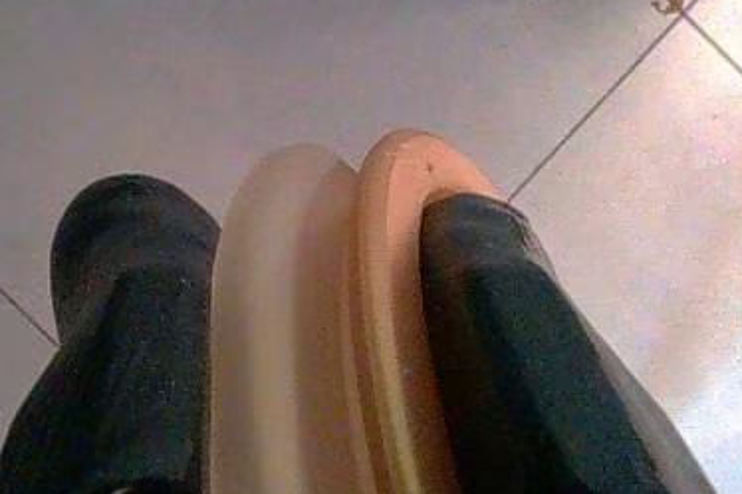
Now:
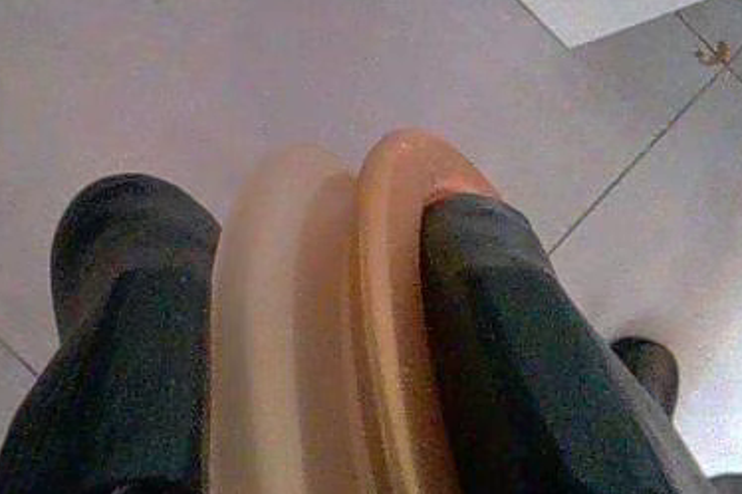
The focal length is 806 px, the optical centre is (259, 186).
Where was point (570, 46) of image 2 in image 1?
out of view
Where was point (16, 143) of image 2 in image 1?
[2, 82]
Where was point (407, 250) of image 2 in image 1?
on the gripper
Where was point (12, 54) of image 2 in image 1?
out of view
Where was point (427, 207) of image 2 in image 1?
on the gripper
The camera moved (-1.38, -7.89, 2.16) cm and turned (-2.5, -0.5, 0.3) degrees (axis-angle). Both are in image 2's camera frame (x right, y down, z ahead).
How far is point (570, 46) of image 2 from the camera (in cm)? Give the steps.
Match in image 1: out of view, so can't triangulate
Depth by eye ≈ 63.4 cm
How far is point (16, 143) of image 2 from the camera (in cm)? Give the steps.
Match in image 1: (2, 82)
Lens distortion: small
With the camera's turn undone = (2, 82) rotated by (2.5, 0.5, -0.3) degrees = (7, 48)
Parallax in y = 48 - 143 = -95 px
Pixels from centre = 48 - 186 = -138 px
Depth = (focal length · move down - pixels from centre · move ahead) / parallax = (806 · (-7.89) - (-138) · 2.16) / (-95) = (-6359.34 - (-298.08)) / (-95) = -6061.26 / (-95) = 63.8 cm
